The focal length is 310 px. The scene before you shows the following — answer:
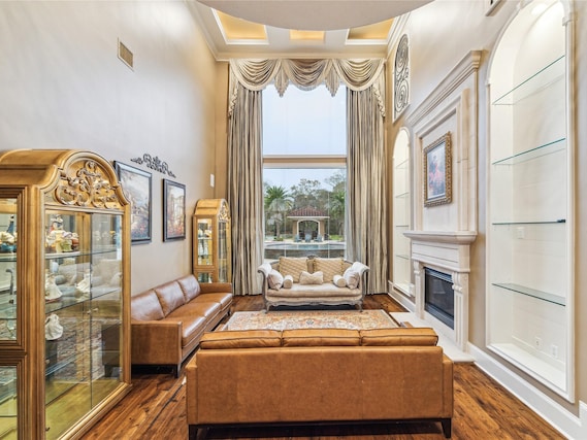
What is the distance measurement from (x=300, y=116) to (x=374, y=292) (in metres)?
4.07

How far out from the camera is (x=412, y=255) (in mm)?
4703

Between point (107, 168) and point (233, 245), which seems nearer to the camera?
point (107, 168)

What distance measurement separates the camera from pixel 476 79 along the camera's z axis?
305 centimetres

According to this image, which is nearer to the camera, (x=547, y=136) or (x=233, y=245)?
(x=547, y=136)

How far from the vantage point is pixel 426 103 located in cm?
417

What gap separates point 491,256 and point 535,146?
1038mm

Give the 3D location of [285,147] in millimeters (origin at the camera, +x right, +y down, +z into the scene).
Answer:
(-169, -1579, 6767)

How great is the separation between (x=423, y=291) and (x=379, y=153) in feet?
10.1

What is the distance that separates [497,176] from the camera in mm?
2837

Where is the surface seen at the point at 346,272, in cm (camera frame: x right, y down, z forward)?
(89, 88, 512)

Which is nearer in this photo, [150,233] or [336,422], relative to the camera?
[336,422]

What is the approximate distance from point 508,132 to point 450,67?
1.27m

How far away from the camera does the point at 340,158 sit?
21.8 ft

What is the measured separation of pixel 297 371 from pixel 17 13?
3.02 metres

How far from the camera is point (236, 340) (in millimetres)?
2048

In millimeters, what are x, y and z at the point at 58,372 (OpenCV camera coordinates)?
(-1601, 1043, 2171)

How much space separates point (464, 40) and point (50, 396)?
4.87 m

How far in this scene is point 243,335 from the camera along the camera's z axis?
2073 millimetres

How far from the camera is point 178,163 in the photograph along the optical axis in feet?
15.8

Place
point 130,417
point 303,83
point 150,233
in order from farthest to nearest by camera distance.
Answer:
point 303,83 → point 150,233 → point 130,417

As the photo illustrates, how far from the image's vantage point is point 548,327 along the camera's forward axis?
244cm

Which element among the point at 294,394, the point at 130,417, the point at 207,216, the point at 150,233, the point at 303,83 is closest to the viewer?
the point at 294,394
